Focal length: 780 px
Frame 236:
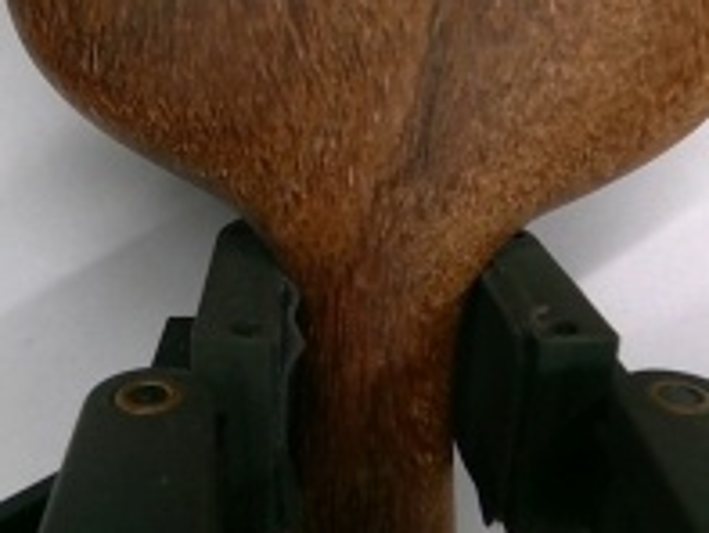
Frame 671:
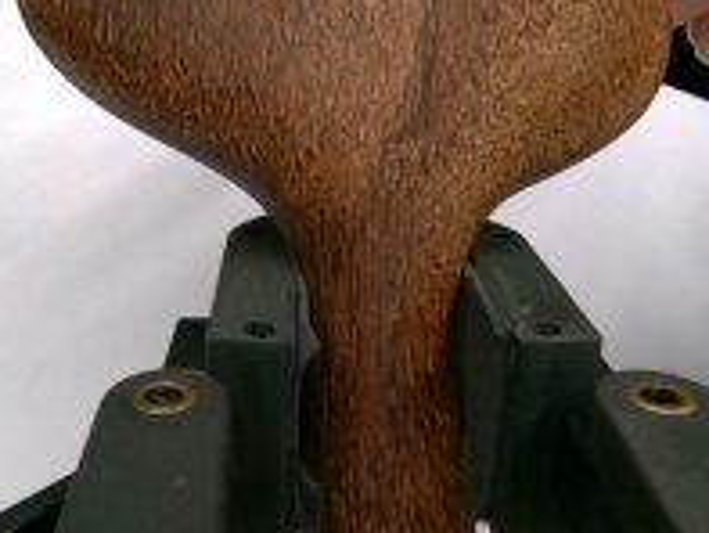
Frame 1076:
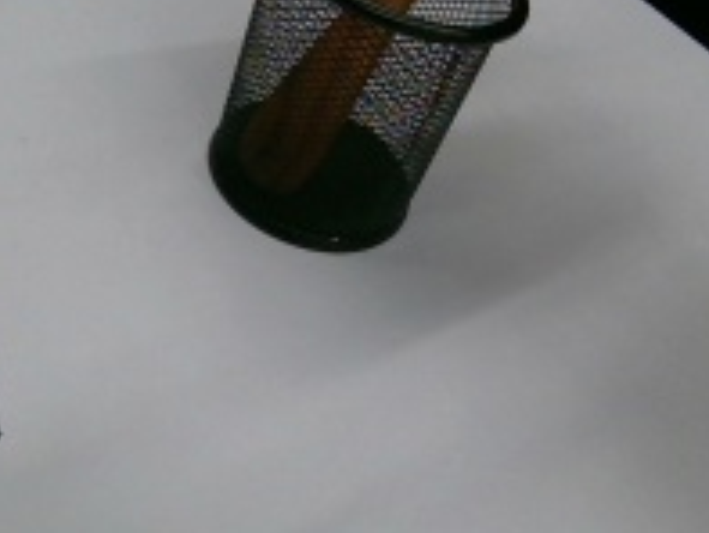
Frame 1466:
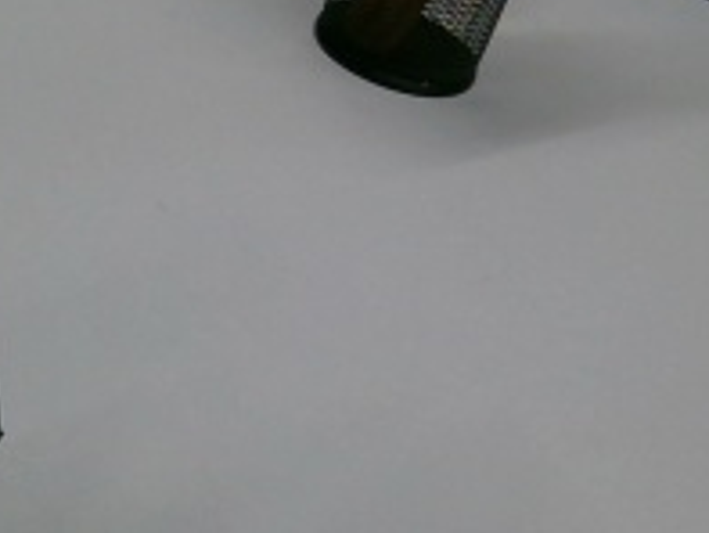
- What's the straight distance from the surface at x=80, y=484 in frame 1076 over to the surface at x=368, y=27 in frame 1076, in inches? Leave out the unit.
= 5.9
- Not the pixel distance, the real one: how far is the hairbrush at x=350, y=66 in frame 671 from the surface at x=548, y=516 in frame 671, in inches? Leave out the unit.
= 2.1
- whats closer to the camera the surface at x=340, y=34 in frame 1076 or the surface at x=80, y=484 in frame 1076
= surface at x=80, y=484 in frame 1076
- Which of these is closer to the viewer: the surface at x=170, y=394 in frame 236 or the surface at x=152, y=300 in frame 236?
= surface at x=170, y=394 in frame 236
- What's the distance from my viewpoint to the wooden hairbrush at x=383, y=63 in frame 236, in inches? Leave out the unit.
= 2.8
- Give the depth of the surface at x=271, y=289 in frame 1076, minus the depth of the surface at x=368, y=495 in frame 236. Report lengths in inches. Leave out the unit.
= 7.6
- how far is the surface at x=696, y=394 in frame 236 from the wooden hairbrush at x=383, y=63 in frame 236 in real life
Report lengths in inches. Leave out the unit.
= 1.6
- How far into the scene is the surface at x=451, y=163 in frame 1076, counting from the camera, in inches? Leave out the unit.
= 14.2
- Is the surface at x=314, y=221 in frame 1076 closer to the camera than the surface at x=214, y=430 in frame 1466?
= No
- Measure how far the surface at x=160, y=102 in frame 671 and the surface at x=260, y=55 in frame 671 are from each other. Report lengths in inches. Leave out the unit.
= 0.5
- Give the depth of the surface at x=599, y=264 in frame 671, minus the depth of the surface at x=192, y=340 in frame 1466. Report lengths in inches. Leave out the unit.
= 3.7
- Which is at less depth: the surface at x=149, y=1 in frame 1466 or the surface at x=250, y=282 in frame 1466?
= surface at x=250, y=282 in frame 1466
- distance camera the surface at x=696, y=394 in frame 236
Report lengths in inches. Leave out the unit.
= 2.9
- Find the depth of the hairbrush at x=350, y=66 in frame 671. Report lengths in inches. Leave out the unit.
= 3.5
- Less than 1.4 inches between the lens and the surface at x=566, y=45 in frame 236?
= No
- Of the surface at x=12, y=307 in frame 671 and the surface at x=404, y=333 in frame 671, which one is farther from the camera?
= surface at x=12, y=307 in frame 671
